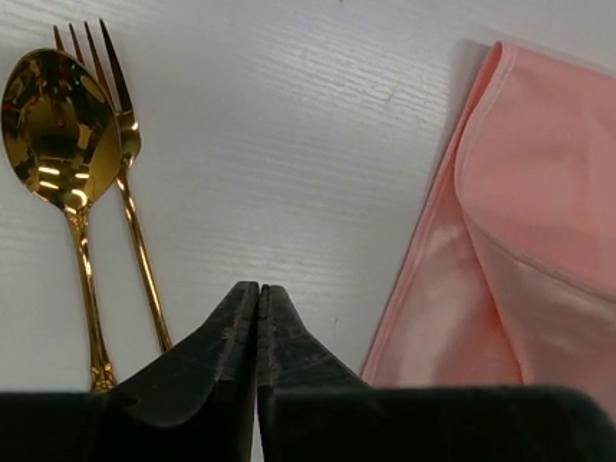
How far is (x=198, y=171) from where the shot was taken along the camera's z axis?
245 millimetres

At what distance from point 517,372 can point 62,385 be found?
255 millimetres

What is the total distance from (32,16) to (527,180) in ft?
0.807

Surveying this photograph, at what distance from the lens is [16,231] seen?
0.228 metres

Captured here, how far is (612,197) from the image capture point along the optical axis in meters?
0.322

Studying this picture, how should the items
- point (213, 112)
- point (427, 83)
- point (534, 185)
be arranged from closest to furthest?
1. point (213, 112)
2. point (427, 83)
3. point (534, 185)

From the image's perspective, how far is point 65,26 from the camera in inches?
8.31

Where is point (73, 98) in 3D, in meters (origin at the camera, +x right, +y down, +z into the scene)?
(-0.082, -0.047, 0.192)

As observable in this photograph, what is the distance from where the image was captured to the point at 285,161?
0.256 meters

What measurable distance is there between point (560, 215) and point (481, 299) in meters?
0.063

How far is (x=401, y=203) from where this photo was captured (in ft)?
0.926

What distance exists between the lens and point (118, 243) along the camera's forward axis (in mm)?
242

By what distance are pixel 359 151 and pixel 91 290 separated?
0.138 metres

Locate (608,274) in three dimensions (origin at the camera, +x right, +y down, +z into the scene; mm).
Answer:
(177, 26, 338)

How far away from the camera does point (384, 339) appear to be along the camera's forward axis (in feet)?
0.996

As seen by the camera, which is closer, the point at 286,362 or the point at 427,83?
the point at 286,362

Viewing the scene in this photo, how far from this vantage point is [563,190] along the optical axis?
310mm

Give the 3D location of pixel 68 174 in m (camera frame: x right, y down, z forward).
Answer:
(-0.091, -0.022, 0.209)

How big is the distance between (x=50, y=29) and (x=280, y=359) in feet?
0.593

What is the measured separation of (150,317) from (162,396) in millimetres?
191

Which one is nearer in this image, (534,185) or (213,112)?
(213,112)

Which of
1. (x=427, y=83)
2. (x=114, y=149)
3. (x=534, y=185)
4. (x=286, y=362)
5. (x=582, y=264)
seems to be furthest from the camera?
(x=582, y=264)

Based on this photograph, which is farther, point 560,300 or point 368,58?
point 560,300
